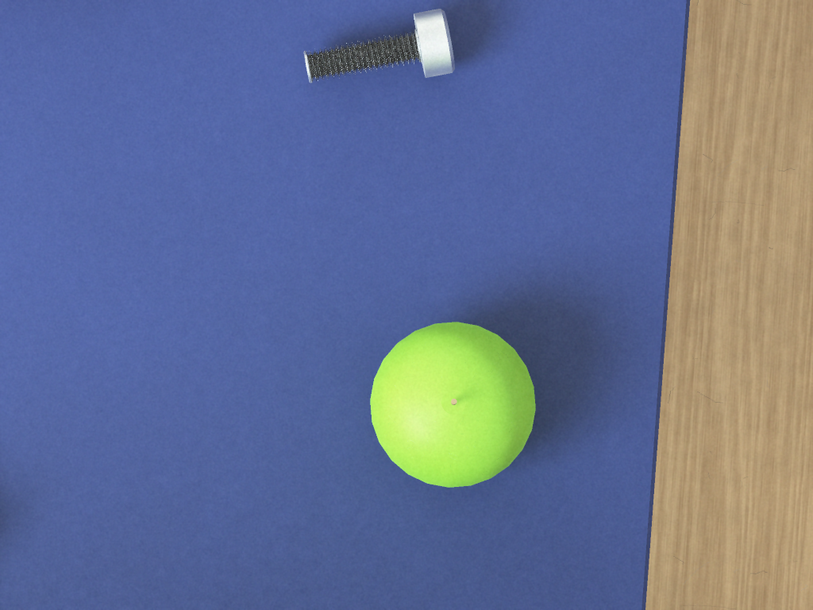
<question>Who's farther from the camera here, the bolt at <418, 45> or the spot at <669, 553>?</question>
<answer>the spot at <669, 553></answer>
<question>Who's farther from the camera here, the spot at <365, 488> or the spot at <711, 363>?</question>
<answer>the spot at <711, 363></answer>
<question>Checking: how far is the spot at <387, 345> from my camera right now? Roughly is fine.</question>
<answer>40 inches</answer>
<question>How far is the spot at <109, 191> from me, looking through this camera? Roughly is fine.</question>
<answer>40 inches</answer>
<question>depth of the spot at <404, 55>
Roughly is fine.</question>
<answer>40 inches</answer>
